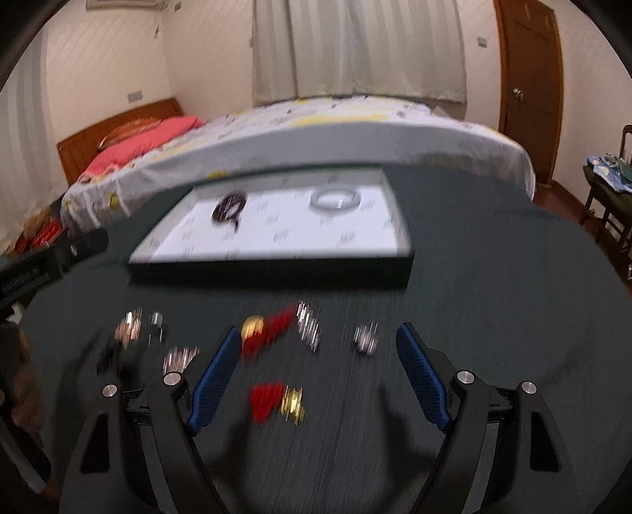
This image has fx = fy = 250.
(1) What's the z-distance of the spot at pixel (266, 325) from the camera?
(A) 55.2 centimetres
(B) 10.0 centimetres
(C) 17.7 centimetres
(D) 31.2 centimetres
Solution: C
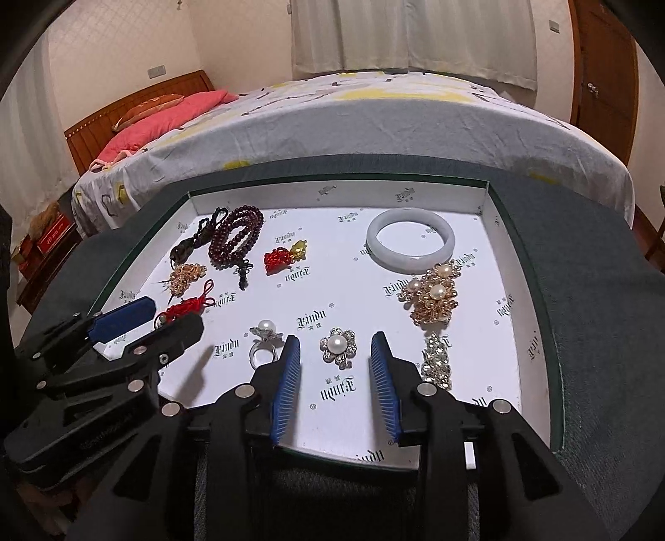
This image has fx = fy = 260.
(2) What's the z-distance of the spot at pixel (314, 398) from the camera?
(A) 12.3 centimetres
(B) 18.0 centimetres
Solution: A
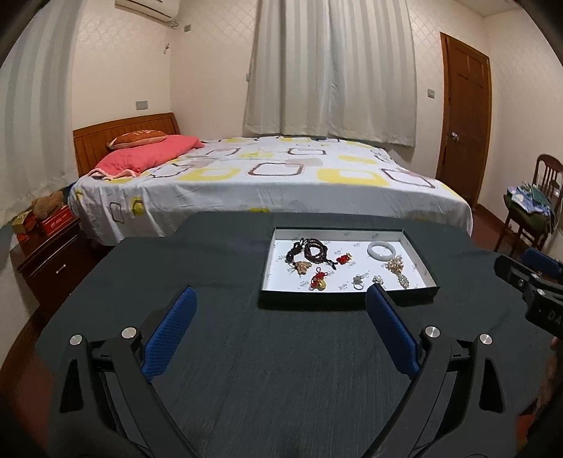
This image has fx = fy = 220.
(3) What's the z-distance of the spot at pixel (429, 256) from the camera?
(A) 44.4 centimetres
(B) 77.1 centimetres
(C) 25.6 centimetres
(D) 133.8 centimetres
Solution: A
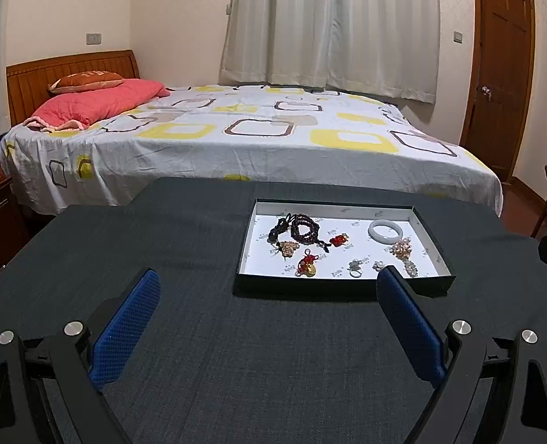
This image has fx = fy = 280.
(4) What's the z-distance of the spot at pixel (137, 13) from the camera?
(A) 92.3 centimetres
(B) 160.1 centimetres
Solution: B
